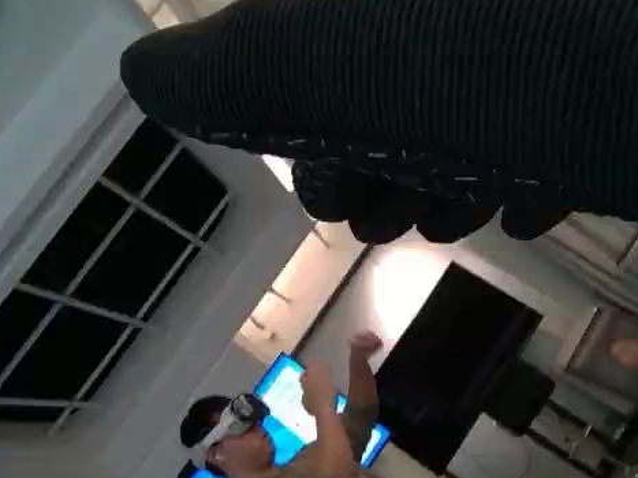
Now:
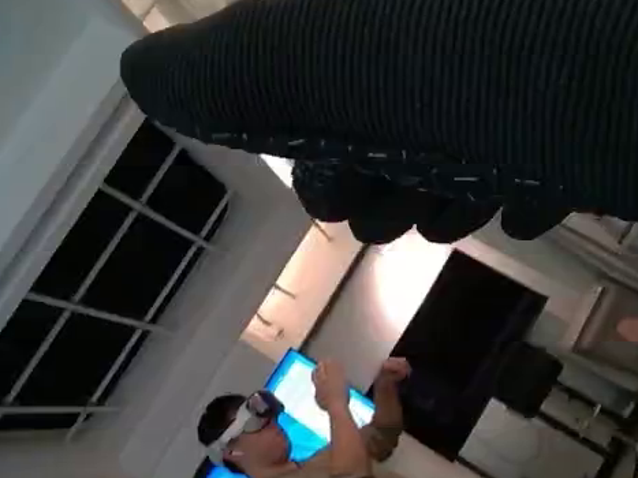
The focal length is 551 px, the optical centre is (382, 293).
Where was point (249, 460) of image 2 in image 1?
[232, 464]
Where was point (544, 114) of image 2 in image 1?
on the gripper
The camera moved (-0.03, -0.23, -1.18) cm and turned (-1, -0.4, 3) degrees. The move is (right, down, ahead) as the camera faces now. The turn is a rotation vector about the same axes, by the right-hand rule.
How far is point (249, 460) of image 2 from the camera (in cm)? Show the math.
Same point in image 1: (232, 464)
Lens distortion: small
Without the rotation = (232, 464) rotated by (1, 0.4, -3) degrees = (246, 461)
Shift in x = 246 − 249 = -3 px, too small to triangulate
Estimated depth ≈ 125.0 cm
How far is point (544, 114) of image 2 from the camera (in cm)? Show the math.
Same point in image 1: it moves with the camera, so can't triangulate
Estimated depth ≈ 6.5 cm
